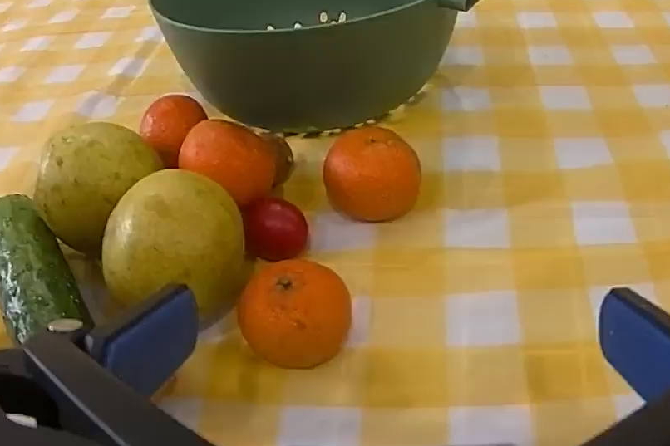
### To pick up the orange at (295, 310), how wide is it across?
about 44 mm

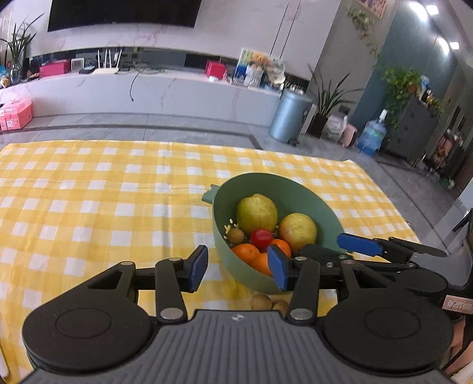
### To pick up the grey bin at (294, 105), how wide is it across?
about 236 mm

